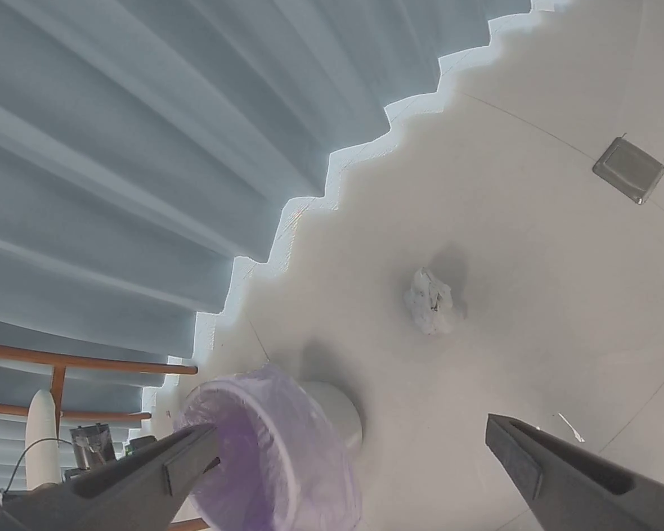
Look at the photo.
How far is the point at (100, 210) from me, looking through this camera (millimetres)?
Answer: 510 mm.
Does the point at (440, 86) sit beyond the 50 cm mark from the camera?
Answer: Yes.
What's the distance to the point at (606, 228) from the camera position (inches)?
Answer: 14.9 in.
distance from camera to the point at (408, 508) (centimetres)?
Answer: 40.0 cm.
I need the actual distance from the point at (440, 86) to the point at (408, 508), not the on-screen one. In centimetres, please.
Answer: 96.8 cm.
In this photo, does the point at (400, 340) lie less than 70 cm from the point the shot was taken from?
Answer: Yes.
